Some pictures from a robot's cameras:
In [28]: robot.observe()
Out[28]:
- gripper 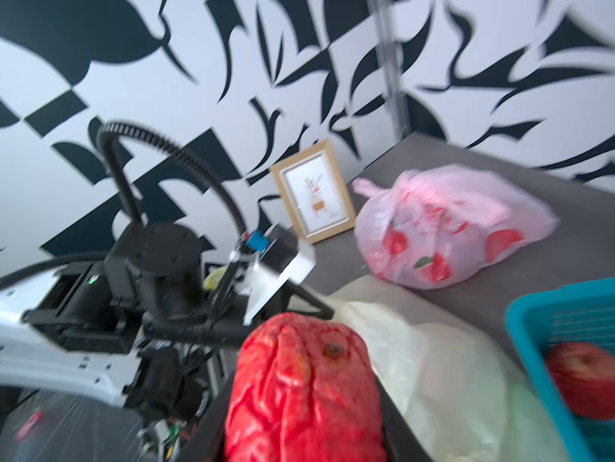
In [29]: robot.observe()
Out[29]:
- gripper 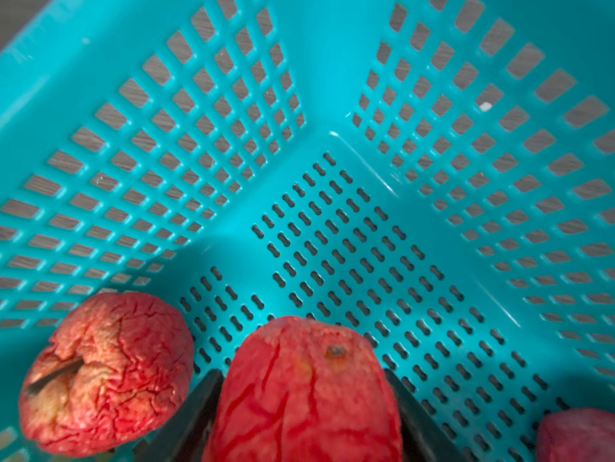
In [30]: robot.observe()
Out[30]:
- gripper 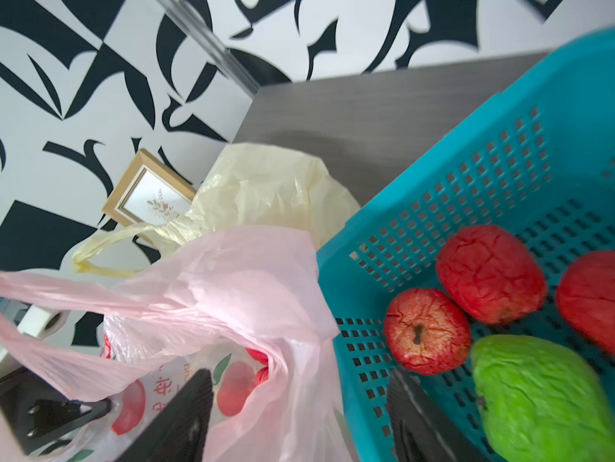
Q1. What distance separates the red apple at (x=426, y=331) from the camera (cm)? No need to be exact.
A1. It's 20 centimeters away.

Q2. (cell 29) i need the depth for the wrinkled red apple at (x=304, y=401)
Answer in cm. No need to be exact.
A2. 7 centimeters from the camera.

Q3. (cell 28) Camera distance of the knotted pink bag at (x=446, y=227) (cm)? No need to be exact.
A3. Somewhere near 38 centimeters.

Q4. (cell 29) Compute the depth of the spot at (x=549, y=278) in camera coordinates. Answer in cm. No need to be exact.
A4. Approximately 13 centimeters.

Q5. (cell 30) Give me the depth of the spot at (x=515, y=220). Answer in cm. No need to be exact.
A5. Depth: 23 centimeters.

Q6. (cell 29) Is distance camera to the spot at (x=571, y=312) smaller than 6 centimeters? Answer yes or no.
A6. No.

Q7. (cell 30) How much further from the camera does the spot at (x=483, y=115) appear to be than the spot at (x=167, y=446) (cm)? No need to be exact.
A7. Something like 12 centimeters.

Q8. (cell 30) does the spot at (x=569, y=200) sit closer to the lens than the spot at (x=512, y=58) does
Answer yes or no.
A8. Yes.

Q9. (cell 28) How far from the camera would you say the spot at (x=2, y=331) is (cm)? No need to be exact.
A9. It's about 26 centimeters away.

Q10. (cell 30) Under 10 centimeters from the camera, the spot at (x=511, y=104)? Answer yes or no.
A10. No.

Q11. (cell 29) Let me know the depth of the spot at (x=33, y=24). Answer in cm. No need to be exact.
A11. Maybe 7 centimeters.

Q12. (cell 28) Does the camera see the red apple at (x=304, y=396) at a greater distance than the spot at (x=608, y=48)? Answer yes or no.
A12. No.

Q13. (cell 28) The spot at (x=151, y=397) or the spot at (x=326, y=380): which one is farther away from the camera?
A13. The spot at (x=151, y=397), by depth.

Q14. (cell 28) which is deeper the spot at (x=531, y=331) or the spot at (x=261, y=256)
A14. The spot at (x=531, y=331) lies farther out.

